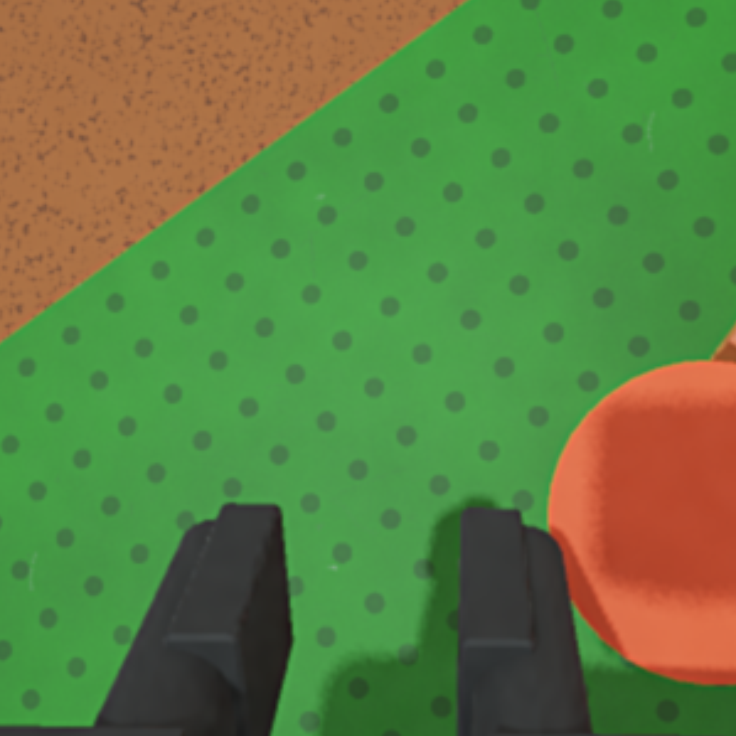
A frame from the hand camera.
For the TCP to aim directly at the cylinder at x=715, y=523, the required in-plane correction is 4.5 centimetres right and 0.7 centimetres up.
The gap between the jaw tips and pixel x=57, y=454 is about 13.9 centimetres.
